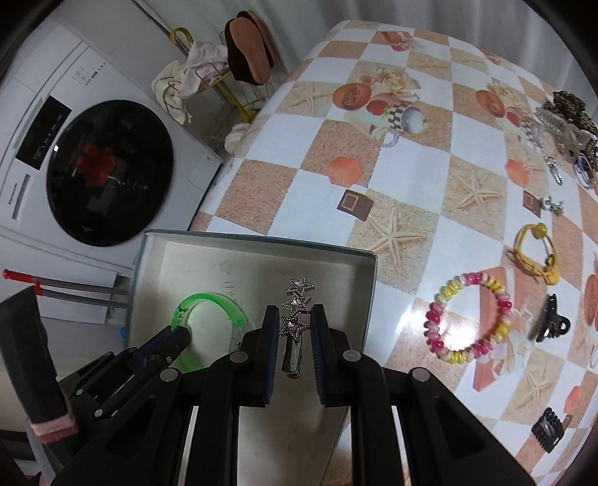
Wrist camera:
In the real scene, pixel (285,124) and pixel (350,361) are separated by 22.3 centimetres, point to point.
Pixel (154,258) is at a depth of 20.6 centimetres.
Measured point to point, pixel (154,258) and pixel (176,156) are 71.1 centimetres apart.
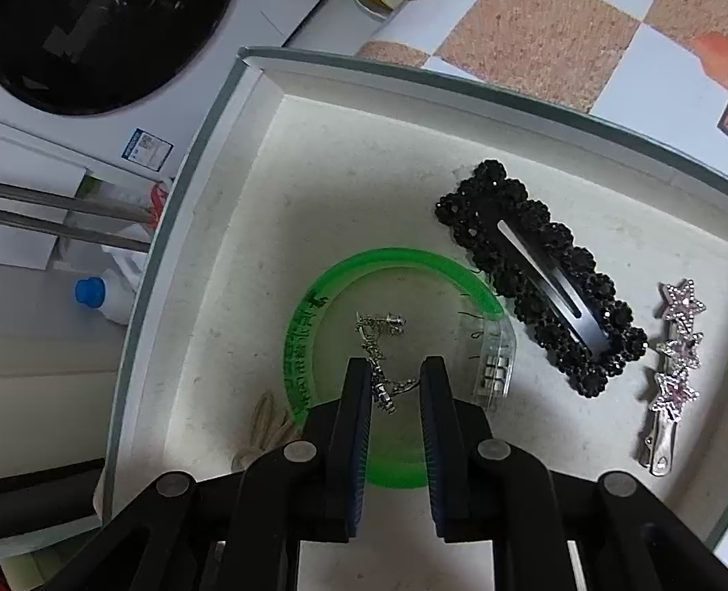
In the real scene, pixel (346,24) and pixel (306,276) are separated by 87.1 centimetres, point to point.
Pixel (381,539) is at a depth of 13.6 centimetres.
Measured point to point, pixel (638,95) and pixel (714,225) are 5.5 centimetres apart.
